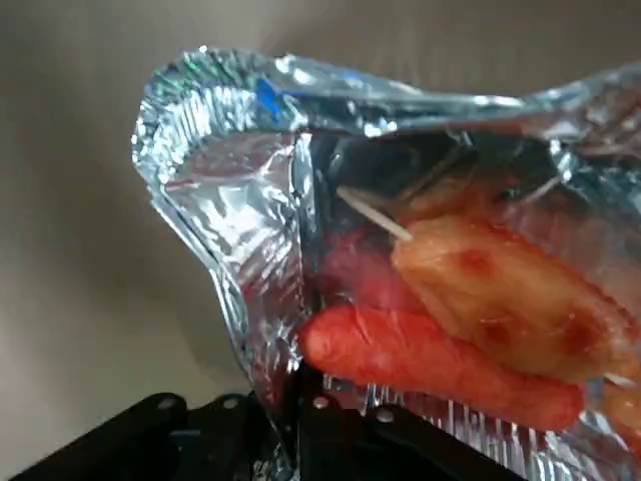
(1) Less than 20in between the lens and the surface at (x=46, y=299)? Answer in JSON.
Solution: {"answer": true}
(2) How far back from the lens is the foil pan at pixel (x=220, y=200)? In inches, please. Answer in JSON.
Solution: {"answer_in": 4.8}
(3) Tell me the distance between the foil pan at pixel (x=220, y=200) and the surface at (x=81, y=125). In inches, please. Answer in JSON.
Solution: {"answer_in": 2.6}
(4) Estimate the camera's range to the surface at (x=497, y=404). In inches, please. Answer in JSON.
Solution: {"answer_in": 4.7}
